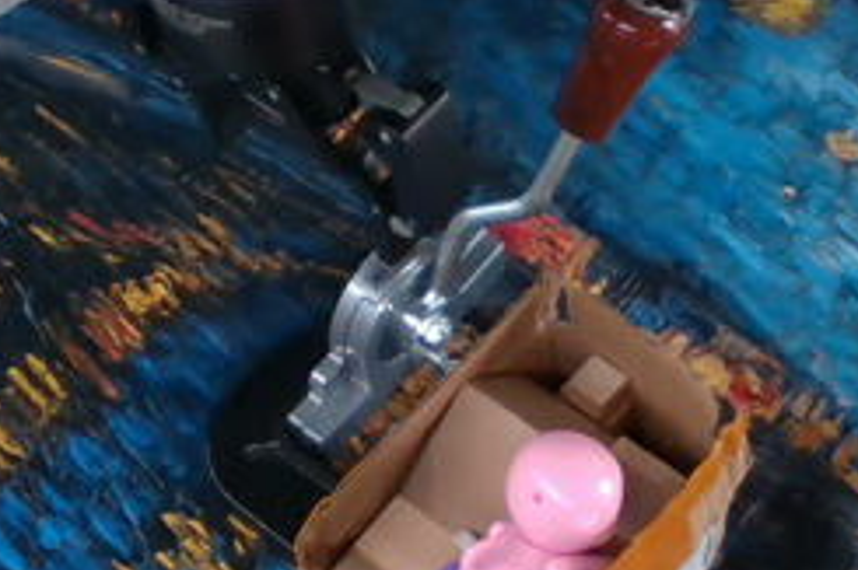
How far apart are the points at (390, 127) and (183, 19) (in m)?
0.07
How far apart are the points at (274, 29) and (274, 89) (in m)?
0.05
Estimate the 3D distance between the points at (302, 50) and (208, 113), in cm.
12.4
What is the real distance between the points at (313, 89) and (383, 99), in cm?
2.8
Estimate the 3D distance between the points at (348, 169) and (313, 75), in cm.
4.2
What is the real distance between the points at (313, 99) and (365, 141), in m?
0.03
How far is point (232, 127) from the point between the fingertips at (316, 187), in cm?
4.3
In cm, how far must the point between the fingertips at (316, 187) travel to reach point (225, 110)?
4.7
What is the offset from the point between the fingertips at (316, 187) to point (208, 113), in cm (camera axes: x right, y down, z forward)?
-4.0, -2.8, -1.3
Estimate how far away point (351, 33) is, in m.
0.54
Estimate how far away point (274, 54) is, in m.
0.53
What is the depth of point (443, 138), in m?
0.56
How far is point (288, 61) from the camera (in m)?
0.53
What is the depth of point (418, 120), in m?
0.55
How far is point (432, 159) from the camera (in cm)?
56.2
